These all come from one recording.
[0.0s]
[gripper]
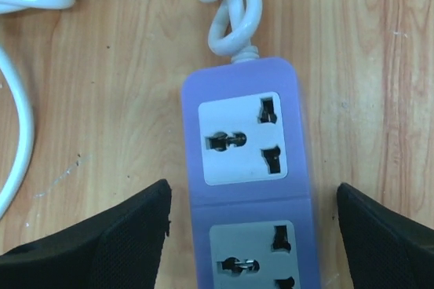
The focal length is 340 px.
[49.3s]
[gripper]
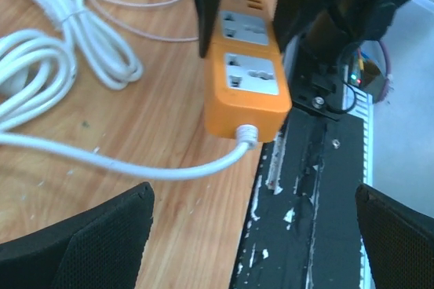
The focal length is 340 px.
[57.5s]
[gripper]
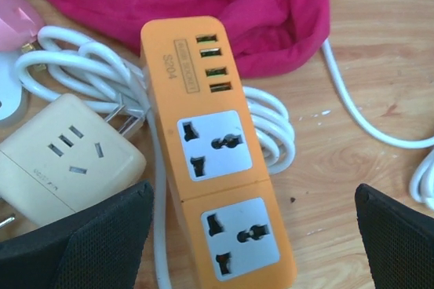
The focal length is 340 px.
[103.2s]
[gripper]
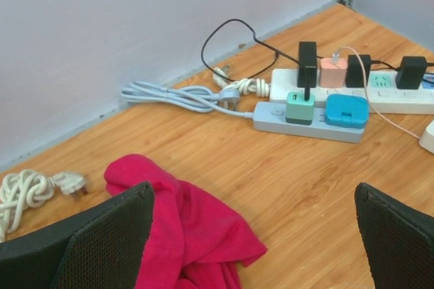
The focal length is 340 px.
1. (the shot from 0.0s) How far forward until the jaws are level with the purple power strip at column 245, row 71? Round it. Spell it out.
Three centimetres
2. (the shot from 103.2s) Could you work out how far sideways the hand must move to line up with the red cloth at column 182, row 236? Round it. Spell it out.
Left: eight centimetres
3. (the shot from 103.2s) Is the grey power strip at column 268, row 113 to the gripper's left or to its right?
Right
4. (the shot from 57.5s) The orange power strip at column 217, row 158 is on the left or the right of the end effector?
Left
